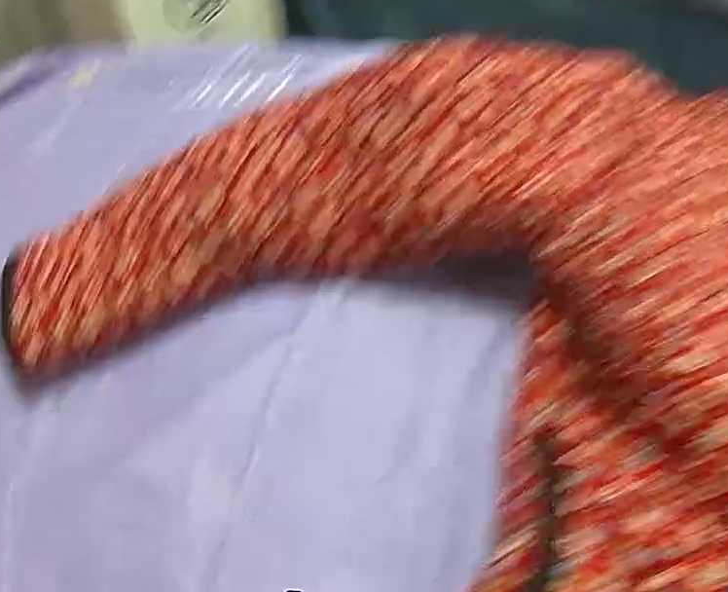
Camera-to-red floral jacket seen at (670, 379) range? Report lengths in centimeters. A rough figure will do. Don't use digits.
twenty-four centimetres

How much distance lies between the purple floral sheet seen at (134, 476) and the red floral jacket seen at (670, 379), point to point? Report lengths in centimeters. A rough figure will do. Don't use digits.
twenty-seven centimetres

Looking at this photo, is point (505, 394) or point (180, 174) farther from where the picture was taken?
point (180, 174)

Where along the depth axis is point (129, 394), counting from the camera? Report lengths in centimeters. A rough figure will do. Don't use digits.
thirty-three centimetres

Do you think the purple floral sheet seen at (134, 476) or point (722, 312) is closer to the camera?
point (722, 312)

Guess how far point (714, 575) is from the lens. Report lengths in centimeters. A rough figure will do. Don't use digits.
eighteen centimetres

